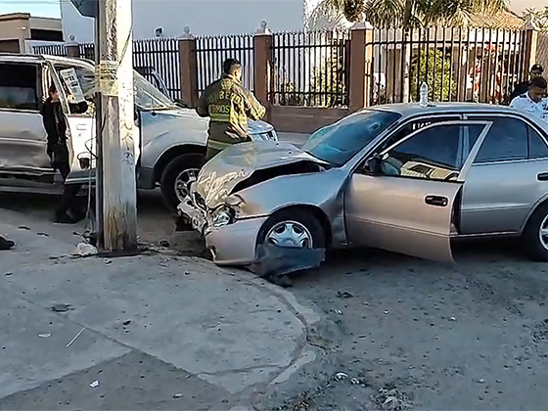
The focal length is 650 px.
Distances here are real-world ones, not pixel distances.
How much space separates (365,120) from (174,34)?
57.9 feet

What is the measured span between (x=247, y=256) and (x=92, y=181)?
101 inches

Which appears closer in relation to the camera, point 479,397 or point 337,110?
point 479,397

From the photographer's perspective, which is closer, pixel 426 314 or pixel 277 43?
pixel 426 314

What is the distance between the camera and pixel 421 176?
19.3 ft

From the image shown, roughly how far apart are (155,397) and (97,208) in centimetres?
325

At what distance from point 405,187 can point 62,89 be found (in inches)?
176

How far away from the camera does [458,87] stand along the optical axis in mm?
15827

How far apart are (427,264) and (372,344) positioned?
203 centimetres

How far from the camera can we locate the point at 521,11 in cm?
2605

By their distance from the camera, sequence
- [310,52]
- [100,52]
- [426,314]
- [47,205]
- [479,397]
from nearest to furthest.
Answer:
[479,397], [426,314], [100,52], [47,205], [310,52]

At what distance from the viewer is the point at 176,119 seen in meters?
8.19

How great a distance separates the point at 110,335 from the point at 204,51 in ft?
47.6

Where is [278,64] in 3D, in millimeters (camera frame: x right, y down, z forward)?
(114, -3644, 16797)

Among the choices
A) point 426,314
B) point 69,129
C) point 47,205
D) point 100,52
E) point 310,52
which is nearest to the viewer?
point 426,314

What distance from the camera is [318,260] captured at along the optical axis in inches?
228

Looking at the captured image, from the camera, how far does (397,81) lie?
611 inches

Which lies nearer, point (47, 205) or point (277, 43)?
point (47, 205)

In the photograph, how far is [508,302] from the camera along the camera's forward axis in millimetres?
5417

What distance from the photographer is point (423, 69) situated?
1556 centimetres

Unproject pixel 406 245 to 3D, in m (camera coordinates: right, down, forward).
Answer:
(1.21, 0.36, 5.93)

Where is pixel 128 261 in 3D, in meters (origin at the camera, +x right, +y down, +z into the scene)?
(-1.36, 0.53, 6.10)

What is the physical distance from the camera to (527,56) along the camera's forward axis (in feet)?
51.1
